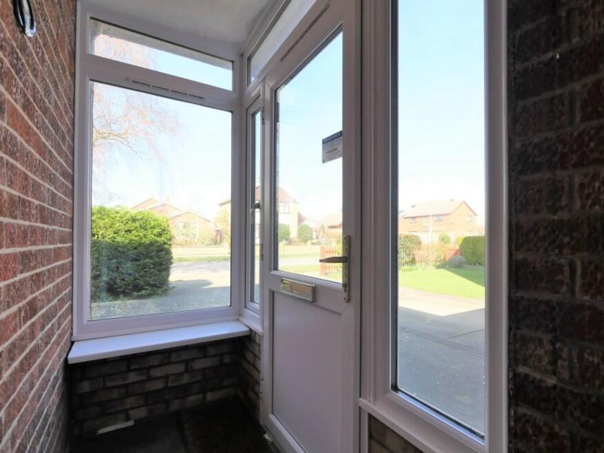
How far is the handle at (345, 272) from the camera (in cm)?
105.2
